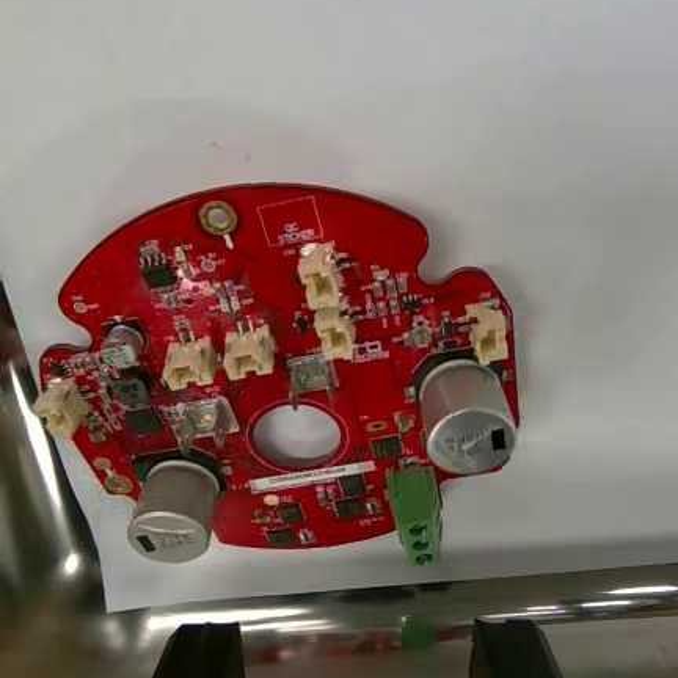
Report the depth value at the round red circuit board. 12.1 centimetres
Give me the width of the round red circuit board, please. 9.2 centimetres
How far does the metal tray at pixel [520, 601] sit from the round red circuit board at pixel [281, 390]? 8.4 centimetres
